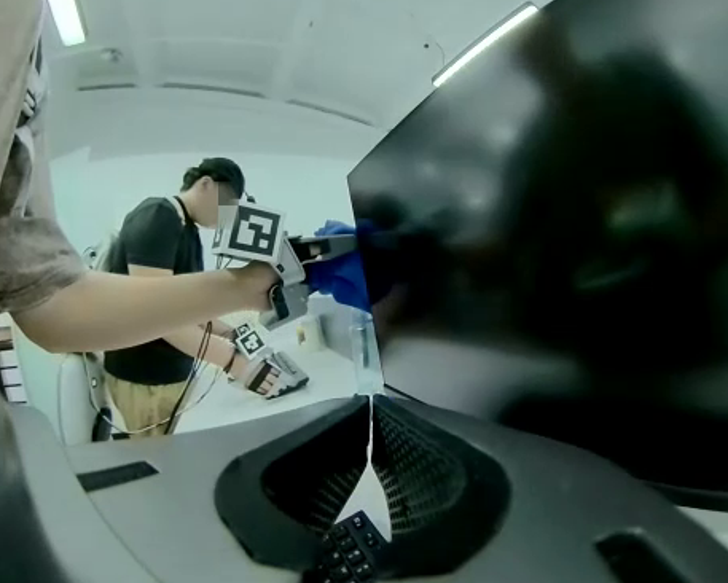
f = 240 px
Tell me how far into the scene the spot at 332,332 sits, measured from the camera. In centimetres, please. 108.3 centimeters.
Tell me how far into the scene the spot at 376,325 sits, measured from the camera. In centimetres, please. 36.8 centimeters.
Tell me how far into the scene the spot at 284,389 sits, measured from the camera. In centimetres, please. 68.4 centimeters.
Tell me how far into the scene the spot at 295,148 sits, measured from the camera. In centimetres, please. 230.9 centimeters.
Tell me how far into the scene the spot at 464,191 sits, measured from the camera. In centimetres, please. 18.8 centimeters.
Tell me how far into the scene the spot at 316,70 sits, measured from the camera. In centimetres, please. 206.5 centimeters.
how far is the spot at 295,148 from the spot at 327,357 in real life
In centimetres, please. 230.8 centimeters.
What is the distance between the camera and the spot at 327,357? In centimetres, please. 102.4 centimeters.
